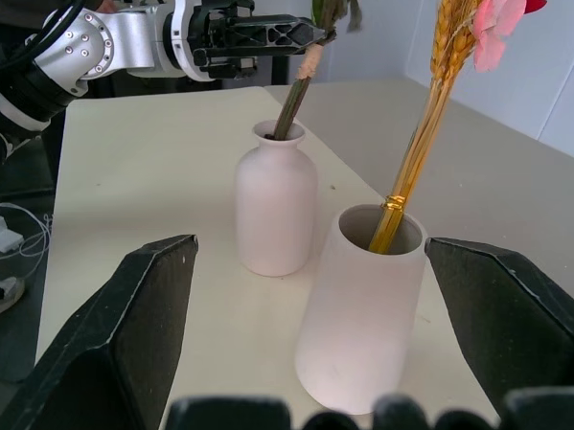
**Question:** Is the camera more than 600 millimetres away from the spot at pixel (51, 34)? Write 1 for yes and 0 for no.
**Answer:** 0

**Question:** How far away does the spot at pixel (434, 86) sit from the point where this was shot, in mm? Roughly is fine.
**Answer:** About 199 millimetres.

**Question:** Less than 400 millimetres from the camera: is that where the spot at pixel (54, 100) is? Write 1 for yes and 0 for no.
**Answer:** 1

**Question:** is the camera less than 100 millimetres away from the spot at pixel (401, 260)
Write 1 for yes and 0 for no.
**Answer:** 0

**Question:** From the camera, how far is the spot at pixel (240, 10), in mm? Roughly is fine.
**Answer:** About 280 millimetres.

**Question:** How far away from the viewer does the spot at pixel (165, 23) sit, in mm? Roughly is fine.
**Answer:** About 285 millimetres.

